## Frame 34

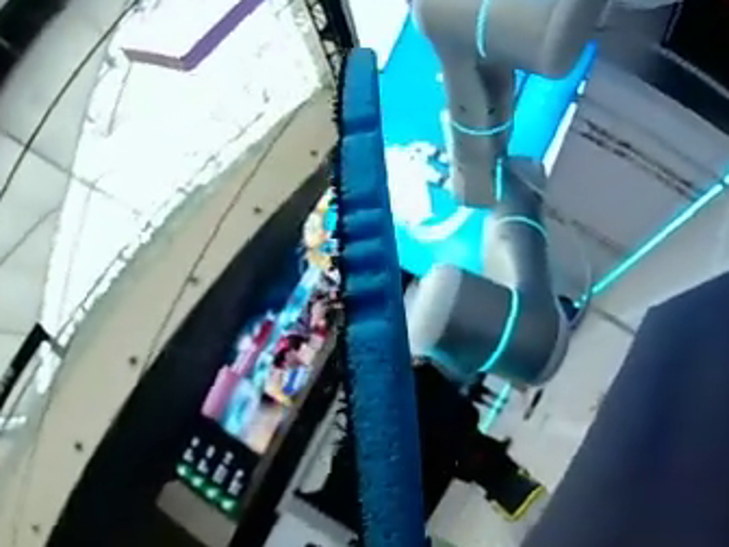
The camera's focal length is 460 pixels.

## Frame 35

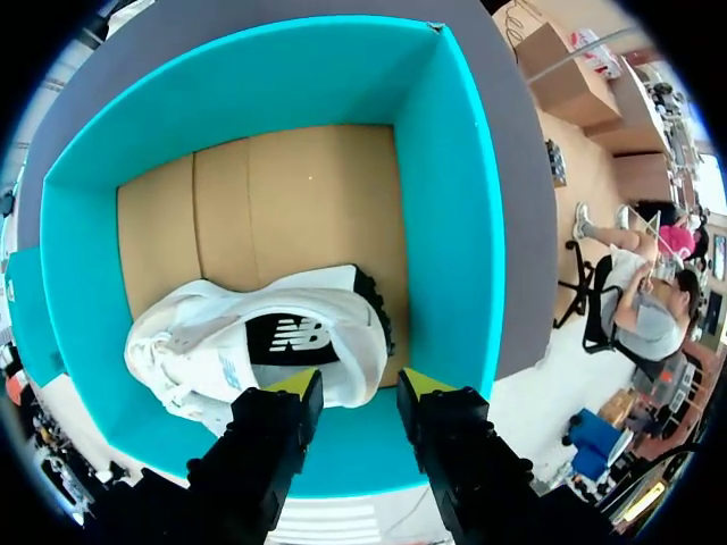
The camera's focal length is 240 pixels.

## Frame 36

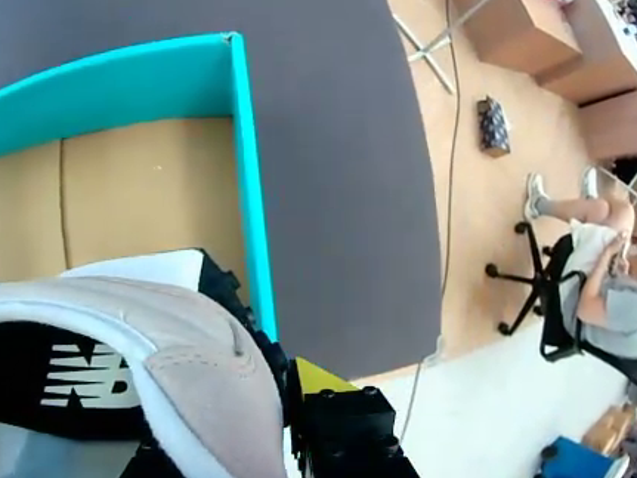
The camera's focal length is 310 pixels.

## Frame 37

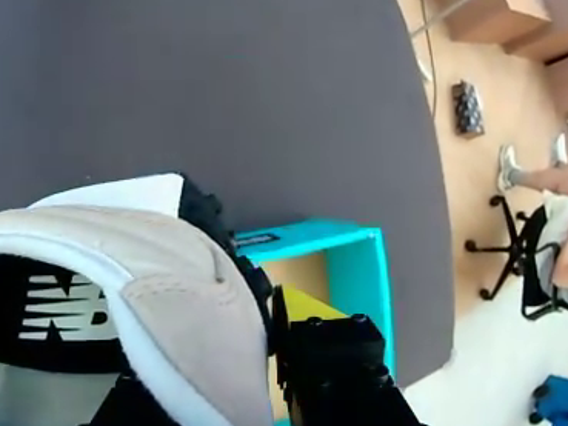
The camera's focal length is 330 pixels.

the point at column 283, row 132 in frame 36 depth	0.3 m.
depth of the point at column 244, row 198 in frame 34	5.8 m.
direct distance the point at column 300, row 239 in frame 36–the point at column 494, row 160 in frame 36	1.4 m.
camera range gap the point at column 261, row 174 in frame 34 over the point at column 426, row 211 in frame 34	4.3 m.
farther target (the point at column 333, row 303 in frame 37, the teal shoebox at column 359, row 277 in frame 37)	The point at column 333, row 303 in frame 37.
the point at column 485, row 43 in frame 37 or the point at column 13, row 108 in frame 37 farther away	The point at column 485, row 43 in frame 37.
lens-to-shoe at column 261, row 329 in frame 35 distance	0.2 m.
